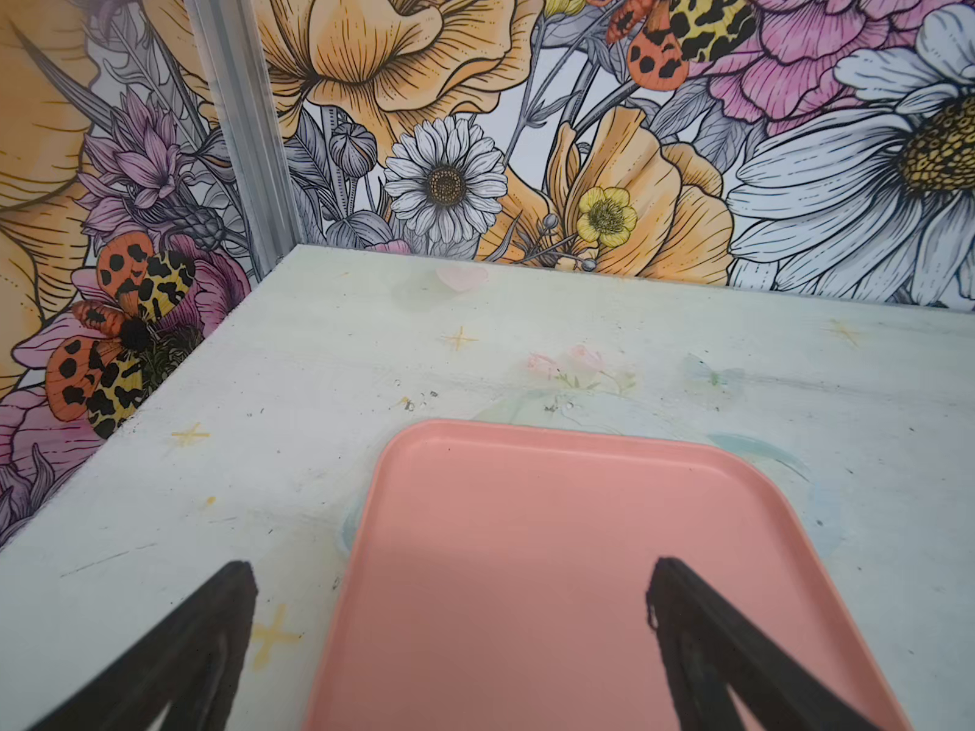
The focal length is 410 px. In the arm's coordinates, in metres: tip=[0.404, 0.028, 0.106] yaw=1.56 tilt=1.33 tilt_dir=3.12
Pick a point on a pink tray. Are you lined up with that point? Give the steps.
Pink tray: at (520, 526)
Where the gripper would land if lowered straight down: (452, 705)
Gap right in the picture ≈ 0.037 m
Gap up in the picture ≈ 0.072 m
Picture right, in the arm's axes = (cos(yaw), sin(yaw)) = (cos(1.56), sin(1.56)) = (0.011, 1.000)
Picture up, in the arm's axes = (-sin(yaw), cos(yaw)) = (-1.000, 0.011)
Move = gap right × picture right + gap up × picture up = 0.037 × (0.011, 1.000) + 0.072 × (-1.000, 0.011) = (-0.072, 0.038) m
Goal = tip + move = (0.404, 0.028) + (-0.072, 0.038) = (0.332, 0.066) m
Length of the move = √((-0.072)² + 0.038²) = 0.081 m
Lined up (within 0.02 m)? 0.081 ≥ 0.02, so no
